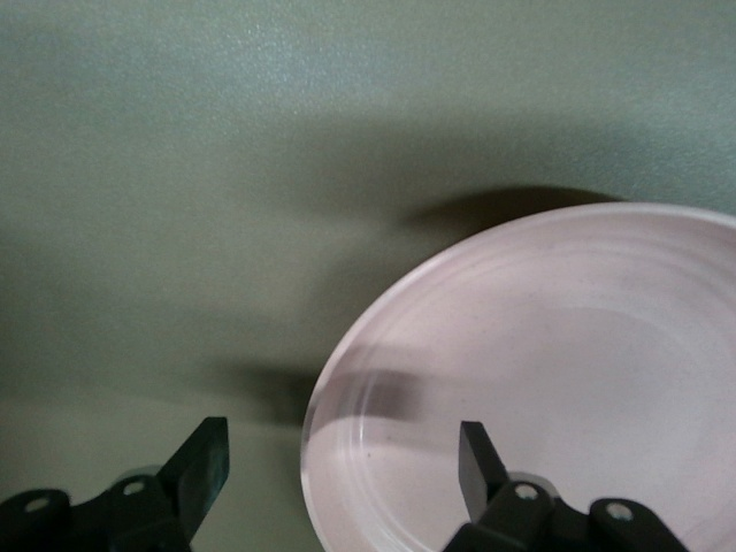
<question>farther from camera: the spot at pixel (599, 416) or the spot at pixel (656, 81)?</question>
<answer>the spot at pixel (599, 416)</answer>
<question>farther from camera: the plate @ (552, 380) or the spot at pixel (513, 38)?</question>
<answer>the plate @ (552, 380)</answer>
<question>farther from camera: the spot at pixel (661, 447) or the spot at pixel (79, 516)?</question>
<answer>the spot at pixel (661, 447)</answer>
<question>Tell me the distance between the camera and the spot at pixel (665, 377). (Unit: meters)</question>
<answer>0.164m</answer>
<question>Find the real distance, not the image one, between the spot at pixel (656, 81) and the spot at pixel (599, 416). (Unit: meters)</question>
<answer>0.119m</answer>
<question>So how far is the plate @ (552, 380) from the spot at pixel (79, 516) (meters)?</question>
<answer>0.151m</answer>
<question>From where this photo was taken, how far away is the spot at pixel (323, 506) (meters)?</question>
<answer>0.169m</answer>
